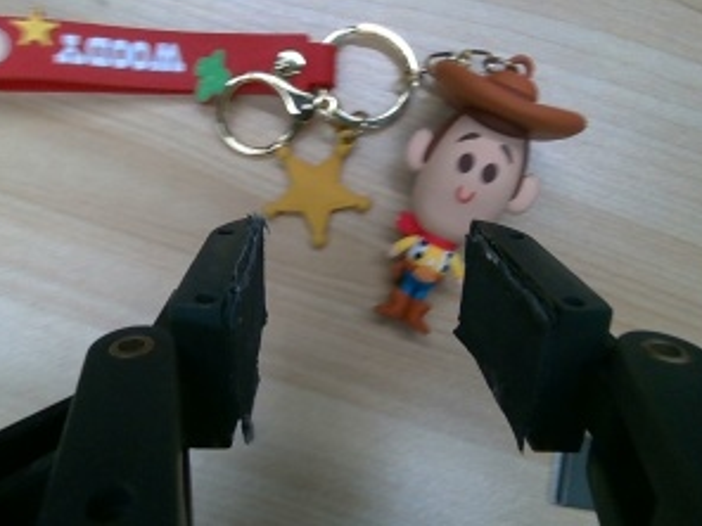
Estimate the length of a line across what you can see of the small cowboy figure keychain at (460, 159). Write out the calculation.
Physical span ~ 6.4 cm
Endpoints: (394, 257), (529, 60)
Span in pixels = sqrt((529 - 394)**2 + (257 - 60)**2) = 239 px
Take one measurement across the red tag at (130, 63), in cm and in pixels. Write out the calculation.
Physical span ~ 1.7 cm
Endpoints: (129, 92), (133, 30)
Span in pixels = sqrt((133 - 129)**2 + (92 - 30)**2) = 62 px
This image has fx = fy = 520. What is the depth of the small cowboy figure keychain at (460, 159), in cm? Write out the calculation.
Depth = focal length * physical span / span in pixels = 520 * 6.4 / 239 = 13.9 cm
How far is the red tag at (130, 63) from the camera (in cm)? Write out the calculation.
Depth = focal length * physical span / span in pixels = 520 * 1.7 / 62 = 14.3 cm
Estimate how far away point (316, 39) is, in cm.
15.2
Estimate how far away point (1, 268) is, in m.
0.145
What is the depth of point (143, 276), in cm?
14.7
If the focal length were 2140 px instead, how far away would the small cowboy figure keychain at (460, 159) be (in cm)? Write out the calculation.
Depth = focal length * physical span / span in pixels = 2140 * 6.4 / 239 = 57.3 cm
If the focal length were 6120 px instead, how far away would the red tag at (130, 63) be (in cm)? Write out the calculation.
Depth = focal length * physical span / span in pixels = 6120 * 1.7 / 62 = 167.8 cm
